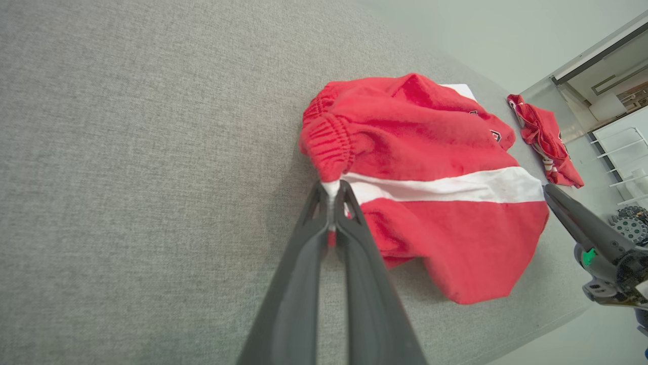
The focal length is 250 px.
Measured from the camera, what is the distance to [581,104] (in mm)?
3427

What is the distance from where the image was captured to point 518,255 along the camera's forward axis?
239 millimetres

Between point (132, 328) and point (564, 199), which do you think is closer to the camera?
point (132, 328)

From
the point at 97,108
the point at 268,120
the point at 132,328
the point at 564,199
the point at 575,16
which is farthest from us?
the point at 575,16

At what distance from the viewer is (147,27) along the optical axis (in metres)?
0.168

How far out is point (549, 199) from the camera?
9.93 inches

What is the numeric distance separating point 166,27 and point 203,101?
6.7 centimetres

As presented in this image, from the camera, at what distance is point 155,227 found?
0.128 meters

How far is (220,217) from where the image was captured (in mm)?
144

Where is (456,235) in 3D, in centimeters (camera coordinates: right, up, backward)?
(11.1, -5.2, -20.6)

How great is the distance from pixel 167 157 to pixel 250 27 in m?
0.143

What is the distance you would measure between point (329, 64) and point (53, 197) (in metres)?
0.226

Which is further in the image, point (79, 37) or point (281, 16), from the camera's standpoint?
point (281, 16)

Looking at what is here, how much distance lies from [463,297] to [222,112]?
23.3 cm

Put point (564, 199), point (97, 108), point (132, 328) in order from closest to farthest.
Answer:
point (132, 328) < point (97, 108) < point (564, 199)

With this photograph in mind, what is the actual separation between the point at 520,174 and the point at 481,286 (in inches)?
4.77

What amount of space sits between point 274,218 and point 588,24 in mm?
1211

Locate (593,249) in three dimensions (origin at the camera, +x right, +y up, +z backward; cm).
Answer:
(25.1, -7.1, -21.6)

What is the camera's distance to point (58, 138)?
0.120 metres

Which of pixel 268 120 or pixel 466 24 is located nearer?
pixel 268 120

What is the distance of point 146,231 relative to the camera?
0.125 metres

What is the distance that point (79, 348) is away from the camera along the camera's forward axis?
3.92 inches

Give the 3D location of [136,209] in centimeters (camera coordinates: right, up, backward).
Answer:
(-9.8, -1.9, -12.6)
